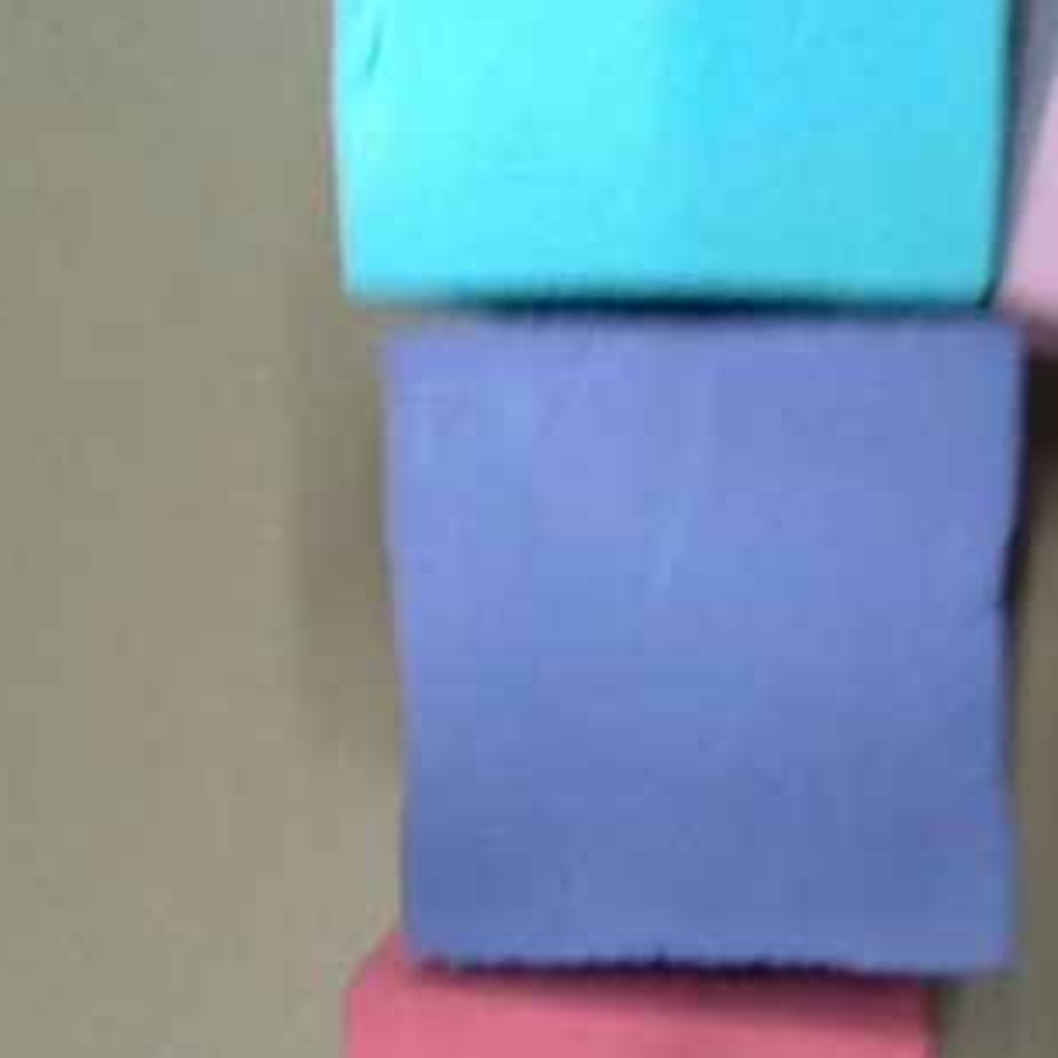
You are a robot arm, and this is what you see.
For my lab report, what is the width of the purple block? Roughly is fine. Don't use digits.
two inches
